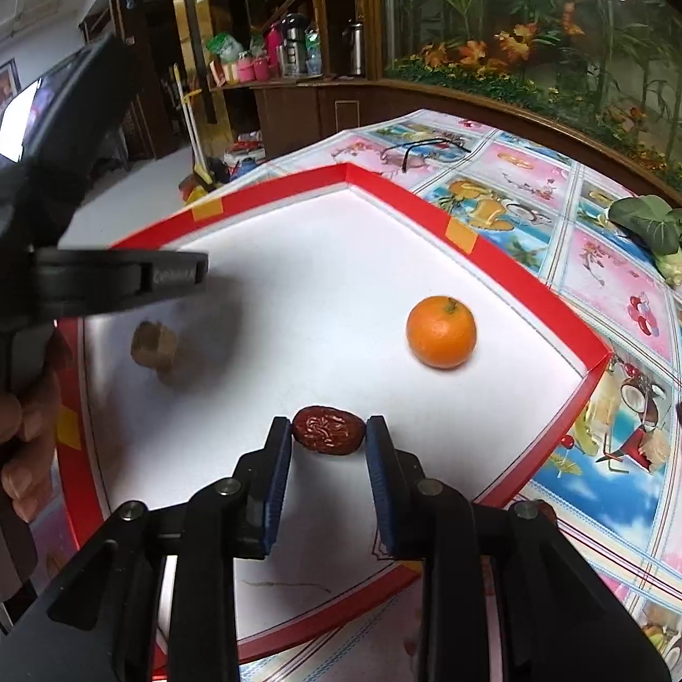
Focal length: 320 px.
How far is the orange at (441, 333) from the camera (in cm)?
14.7
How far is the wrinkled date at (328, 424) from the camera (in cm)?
12.5
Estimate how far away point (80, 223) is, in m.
2.072
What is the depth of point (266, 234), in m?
0.230
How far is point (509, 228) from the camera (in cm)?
23.5
